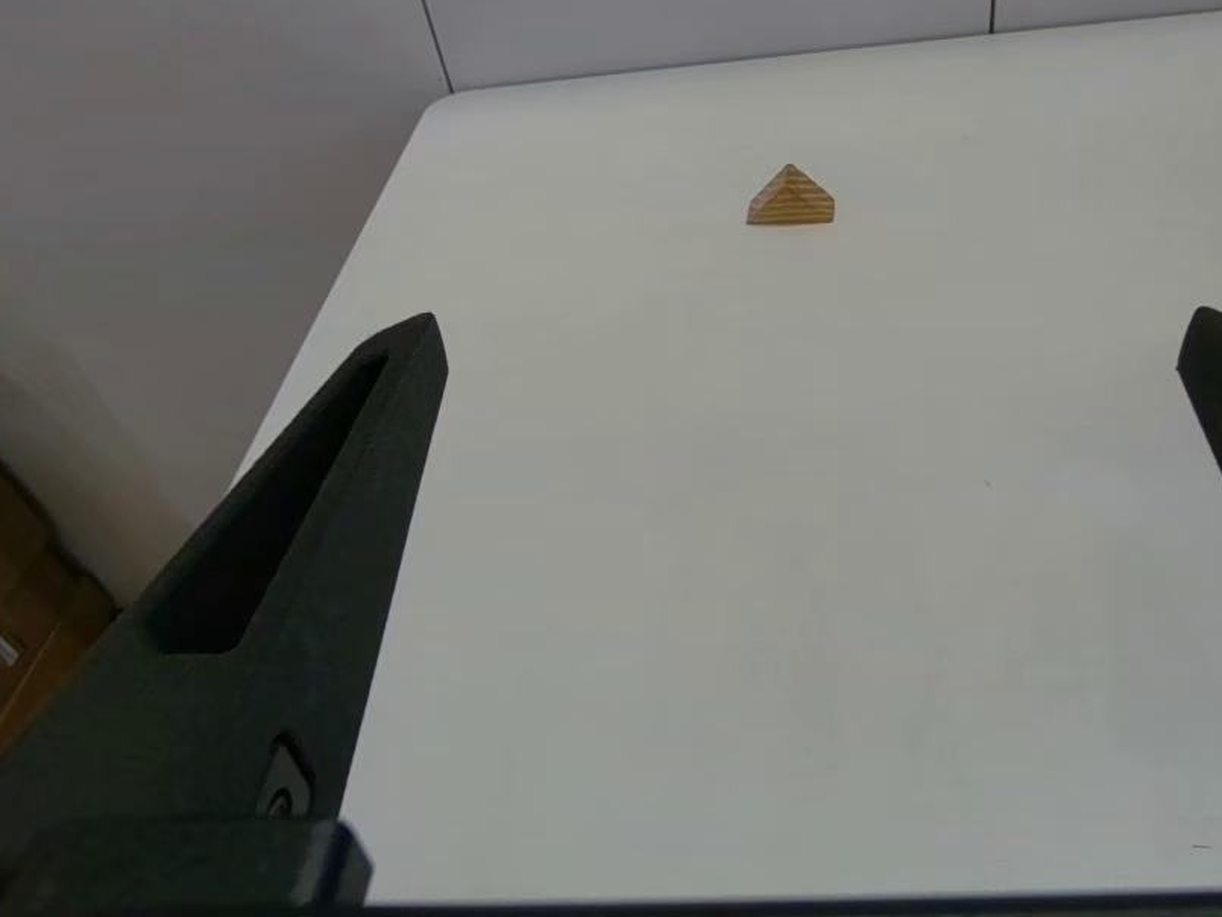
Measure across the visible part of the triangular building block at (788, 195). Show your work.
Actual span: about 4.1 cm
Opposite edges: (756, 195), (831, 195)
Span in pixels = 831 - 756 = 75 px
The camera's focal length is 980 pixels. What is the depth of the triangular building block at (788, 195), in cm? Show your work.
Distance = focal length * actual span / span in pixels = 980 * 4.1 / 75 = 53.6 cm
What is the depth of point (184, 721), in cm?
6.7
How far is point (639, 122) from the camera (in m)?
0.65
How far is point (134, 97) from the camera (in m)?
0.73
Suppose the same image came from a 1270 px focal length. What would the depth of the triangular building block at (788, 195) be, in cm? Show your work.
Distance = focal length * actual span / span in pixels = 1270 * 4.1 / 75 = 69.4 cm
